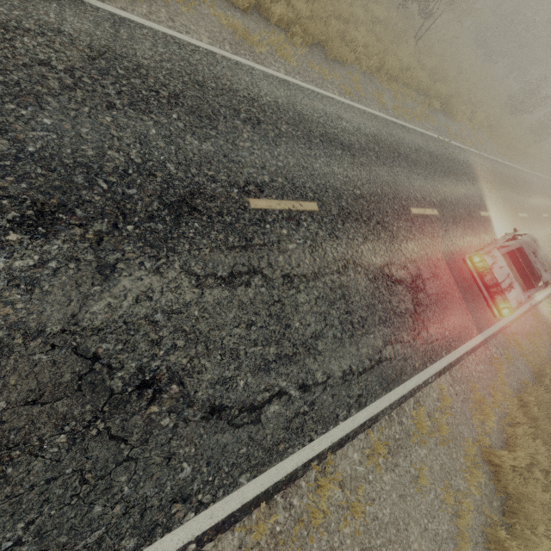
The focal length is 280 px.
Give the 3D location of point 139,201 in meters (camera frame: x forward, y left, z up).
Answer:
(3.44, 1.69, 0.93)

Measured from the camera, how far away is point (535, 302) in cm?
1043

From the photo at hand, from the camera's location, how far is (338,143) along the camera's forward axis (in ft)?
21.7

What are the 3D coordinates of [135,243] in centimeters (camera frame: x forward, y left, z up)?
(324, 164, 38)

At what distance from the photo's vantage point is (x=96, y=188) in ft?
10.6

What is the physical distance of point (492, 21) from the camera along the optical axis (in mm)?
26297

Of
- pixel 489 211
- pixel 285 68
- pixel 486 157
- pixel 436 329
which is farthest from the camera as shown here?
pixel 486 157

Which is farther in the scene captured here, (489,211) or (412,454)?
(489,211)

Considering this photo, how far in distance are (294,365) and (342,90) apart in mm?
8360

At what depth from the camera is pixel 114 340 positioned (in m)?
2.81

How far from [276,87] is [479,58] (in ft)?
108

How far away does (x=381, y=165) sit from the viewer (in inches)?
290

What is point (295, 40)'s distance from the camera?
783 centimetres

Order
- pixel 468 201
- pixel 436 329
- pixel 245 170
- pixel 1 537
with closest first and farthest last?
1. pixel 1 537
2. pixel 245 170
3. pixel 436 329
4. pixel 468 201

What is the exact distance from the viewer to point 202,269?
3.58 m

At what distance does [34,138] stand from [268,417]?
166 inches

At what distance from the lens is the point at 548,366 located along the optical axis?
821 cm

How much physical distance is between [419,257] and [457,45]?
82.6ft

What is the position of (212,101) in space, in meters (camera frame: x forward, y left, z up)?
(4.83, 1.11, 3.06)

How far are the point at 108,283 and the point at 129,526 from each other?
7.40 feet

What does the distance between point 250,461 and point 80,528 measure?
1592 millimetres

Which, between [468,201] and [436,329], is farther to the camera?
[468,201]

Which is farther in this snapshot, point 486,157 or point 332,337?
point 486,157
